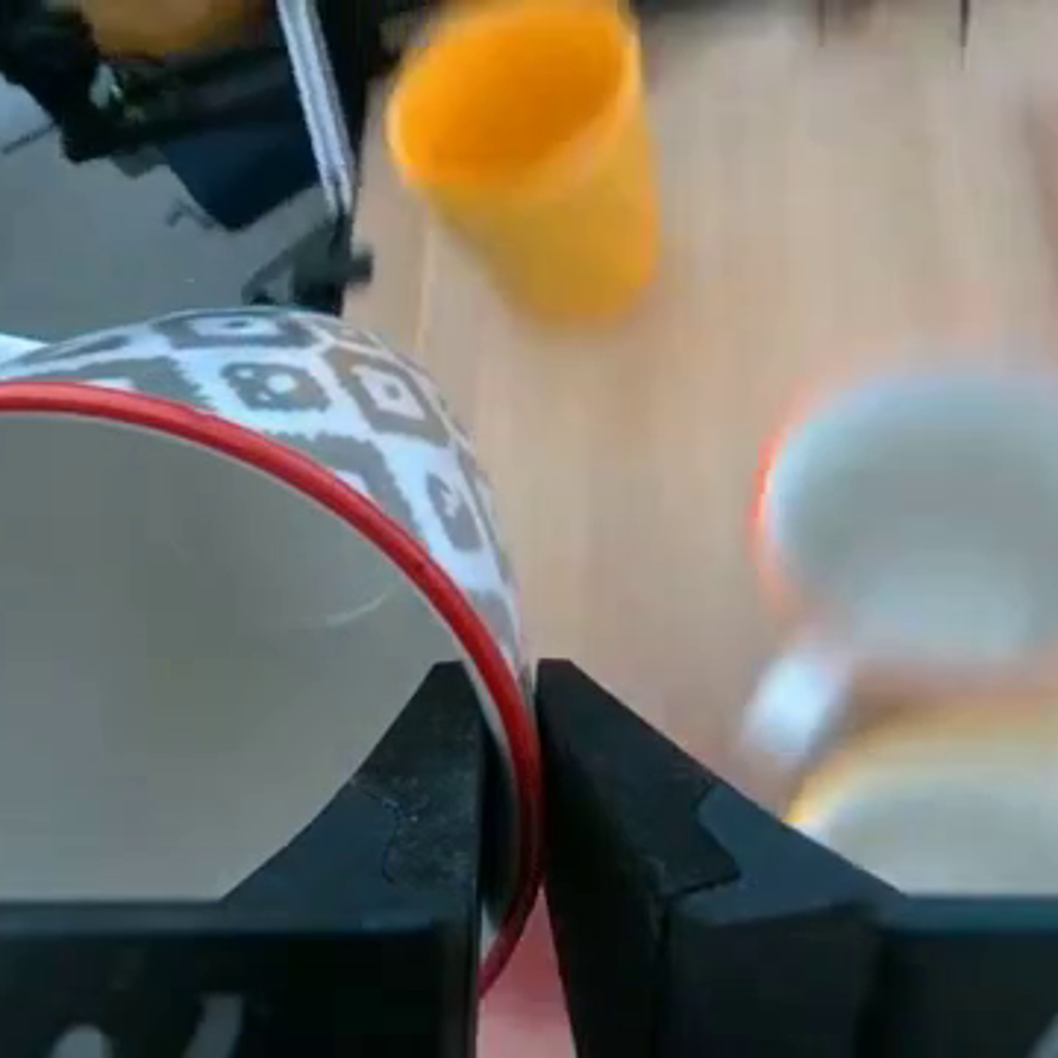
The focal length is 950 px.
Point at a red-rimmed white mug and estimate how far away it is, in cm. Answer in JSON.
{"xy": [962, 518], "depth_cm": 22.6}
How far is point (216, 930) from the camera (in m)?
0.034
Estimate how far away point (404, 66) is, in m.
0.684
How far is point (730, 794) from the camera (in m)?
0.072
